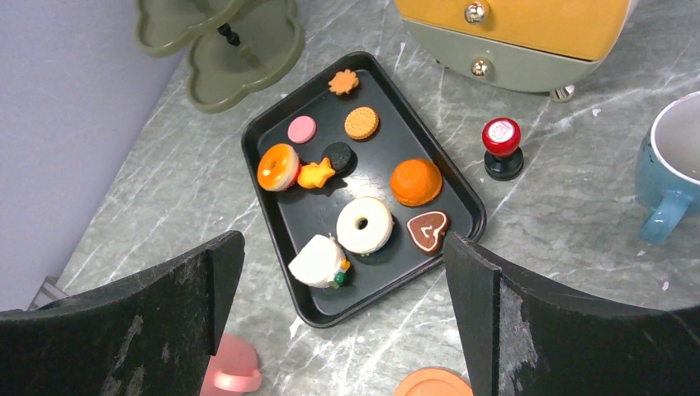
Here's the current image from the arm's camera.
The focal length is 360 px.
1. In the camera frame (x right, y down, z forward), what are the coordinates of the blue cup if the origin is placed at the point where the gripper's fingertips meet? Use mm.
[237, -33, 114]
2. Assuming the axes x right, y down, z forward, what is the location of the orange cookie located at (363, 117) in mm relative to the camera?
[10, -109, 495]
